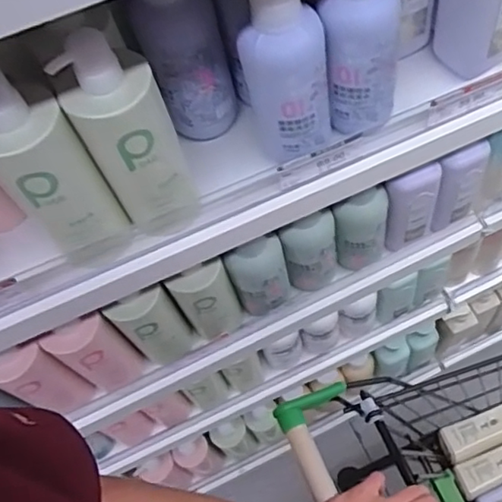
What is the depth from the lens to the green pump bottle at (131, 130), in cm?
53.1
